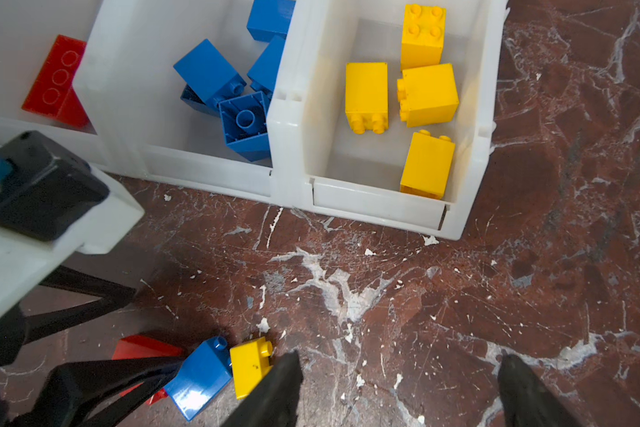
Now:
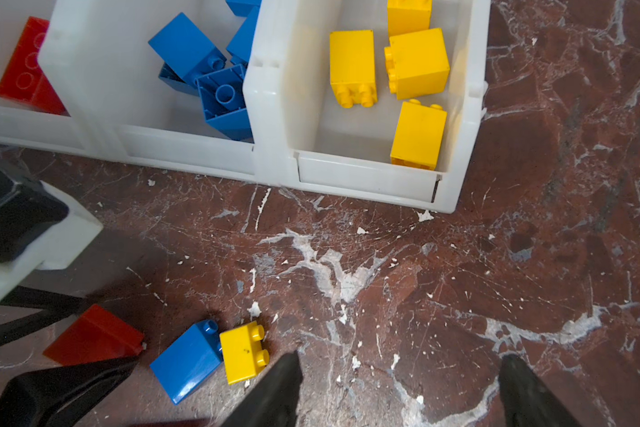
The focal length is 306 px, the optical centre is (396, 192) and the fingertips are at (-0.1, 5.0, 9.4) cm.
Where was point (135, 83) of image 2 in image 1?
[159, 104]
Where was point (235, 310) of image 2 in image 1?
[244, 325]
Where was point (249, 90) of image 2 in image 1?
[272, 121]
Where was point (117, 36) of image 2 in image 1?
[145, 61]
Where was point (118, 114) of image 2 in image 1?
[142, 134]
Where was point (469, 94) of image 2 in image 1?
[479, 133]
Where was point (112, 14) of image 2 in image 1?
[142, 40]
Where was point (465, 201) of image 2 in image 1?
[469, 228]
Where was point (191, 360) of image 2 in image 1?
[200, 374]
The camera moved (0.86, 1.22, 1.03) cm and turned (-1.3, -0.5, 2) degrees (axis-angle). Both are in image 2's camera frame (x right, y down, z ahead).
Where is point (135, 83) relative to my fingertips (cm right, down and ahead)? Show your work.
Same point in image 1: (159, 104)
Lens distortion: small
Without the rotation = (159, 104) rotated by (1.3, 0.5, -2) degrees = (159, 105)
Disparity in x = 159 − 135 = 24 px
Pixels from centre = 159 − 396 = -237 px
Depth = (focal length × move right − pixels from centre × move ahead) ÷ disparity = (306 × 0.86 − (-237) × 1.03) ÷ 24 = (263.16 − (-244.11)) ÷ 24 = 507.27 ÷ 24 = 21.1 cm
Right of the camera ≈ -18.0 cm
Down from the camera ≈ -7.1 cm
From the fingertips = (right, down, depth) − fingertips = (-18.0, -7.1, 21.1) − (-0.1, 5.0, 9.4) = (-17.9, -12.1, 11.7) cm
Between the fingers? no
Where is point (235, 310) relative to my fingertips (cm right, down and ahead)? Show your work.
Same point in image 1: (244, 325)
Lens distortion: small
Without the rotation = (244, 325) rotated by (1.3, 0.5, -2) degrees = (253, 321)
Disparity in x = 253 − 235 = 18 px
Pixels from centre = 253 − 396 = -143 px
Depth = (focal length × move right − pixels from centre × move ahead) ÷ disparity = (306 × 0.86 − (-143) × 1.03) ÷ 18 = (263.16 − (-147.29)) ÷ 18 = 410.45 ÷ 18 = 22.8 cm
Right of the camera ≈ -12.0 cm
Down from the camera ≈ 8.2 cm
From the fingertips = (right, down, depth) − fingertips = (-12.0, 8.2, 22.8) − (-0.1, 5.0, 9.4) = (-11.9, 3.2, 13.4) cm
Between the fingers? no
